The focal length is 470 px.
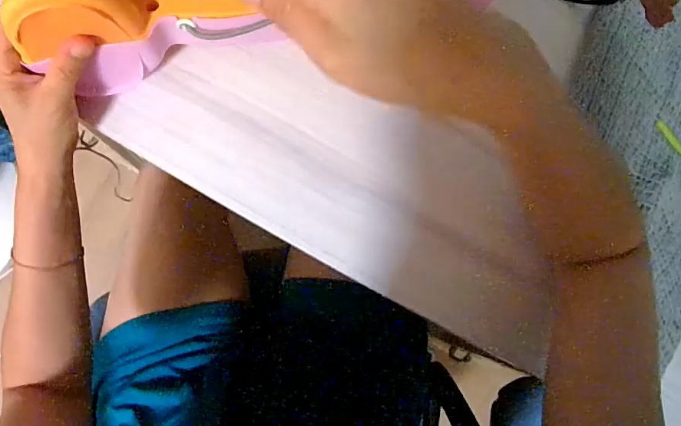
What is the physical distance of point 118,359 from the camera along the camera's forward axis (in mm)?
505

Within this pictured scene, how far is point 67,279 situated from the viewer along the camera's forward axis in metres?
0.31

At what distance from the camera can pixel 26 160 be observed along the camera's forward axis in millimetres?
257

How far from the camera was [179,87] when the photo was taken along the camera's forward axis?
1.028ft

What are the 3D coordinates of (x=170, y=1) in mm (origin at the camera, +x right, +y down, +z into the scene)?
(-95, -122, 239)

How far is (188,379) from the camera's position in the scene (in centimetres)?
49.0

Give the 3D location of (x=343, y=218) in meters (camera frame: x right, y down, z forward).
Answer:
(0.002, 0.004, 0.323)

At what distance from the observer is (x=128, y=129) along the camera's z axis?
0.30m

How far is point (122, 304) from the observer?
1.746 ft

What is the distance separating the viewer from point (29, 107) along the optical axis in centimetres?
23.4

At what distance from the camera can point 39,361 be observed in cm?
30.9

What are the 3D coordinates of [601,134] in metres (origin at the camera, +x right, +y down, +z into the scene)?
(0.234, -0.055, 0.365)
